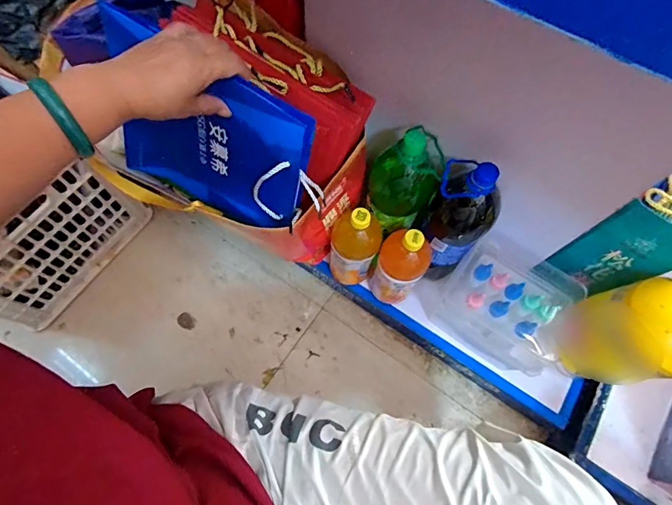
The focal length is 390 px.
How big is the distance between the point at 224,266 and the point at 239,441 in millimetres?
550

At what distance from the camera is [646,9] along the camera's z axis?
0.176 m

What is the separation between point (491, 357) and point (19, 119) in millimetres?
744

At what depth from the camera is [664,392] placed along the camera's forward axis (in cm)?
70.0

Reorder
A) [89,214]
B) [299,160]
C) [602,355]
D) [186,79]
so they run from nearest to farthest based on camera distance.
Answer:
[186,79] → [299,160] → [602,355] → [89,214]

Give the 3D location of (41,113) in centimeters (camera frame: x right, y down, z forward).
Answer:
(-24.1, -11.4, 31.9)

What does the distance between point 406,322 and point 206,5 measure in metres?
0.633

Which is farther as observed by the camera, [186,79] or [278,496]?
[186,79]

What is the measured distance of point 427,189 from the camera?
0.621 meters

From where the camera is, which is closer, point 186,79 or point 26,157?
point 26,157

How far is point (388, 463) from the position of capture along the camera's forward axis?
0.345 metres

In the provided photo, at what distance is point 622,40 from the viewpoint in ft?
0.613

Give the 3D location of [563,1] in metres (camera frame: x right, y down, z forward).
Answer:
(0.108, -0.120, 0.187)

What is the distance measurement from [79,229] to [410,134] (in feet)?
2.129

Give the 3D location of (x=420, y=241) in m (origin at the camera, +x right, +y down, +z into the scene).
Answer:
(0.127, -0.016, 0.589)

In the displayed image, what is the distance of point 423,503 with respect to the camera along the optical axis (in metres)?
0.321

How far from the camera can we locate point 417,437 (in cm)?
36.7

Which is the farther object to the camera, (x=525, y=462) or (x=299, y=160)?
(x=299, y=160)

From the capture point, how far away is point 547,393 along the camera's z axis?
2.402ft

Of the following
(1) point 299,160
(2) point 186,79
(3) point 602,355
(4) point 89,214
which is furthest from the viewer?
(4) point 89,214

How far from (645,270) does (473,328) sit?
27.5 cm

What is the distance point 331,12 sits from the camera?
1.794ft

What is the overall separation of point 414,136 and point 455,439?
369 millimetres
